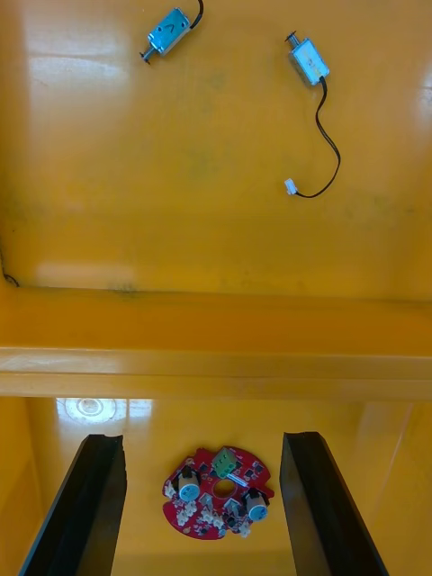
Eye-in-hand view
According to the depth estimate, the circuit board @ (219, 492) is 0.293 m from the camera.
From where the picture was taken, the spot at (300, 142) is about 0.207 m away.
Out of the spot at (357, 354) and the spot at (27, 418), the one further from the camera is the spot at (27, 418).
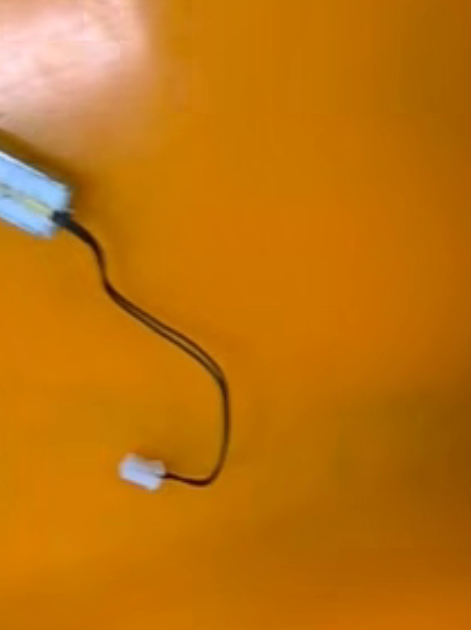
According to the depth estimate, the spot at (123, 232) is 0.179 m from the camera.
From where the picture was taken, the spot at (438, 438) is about 0.192 m away.
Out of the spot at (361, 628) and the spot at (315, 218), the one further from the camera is the spot at (361, 628).
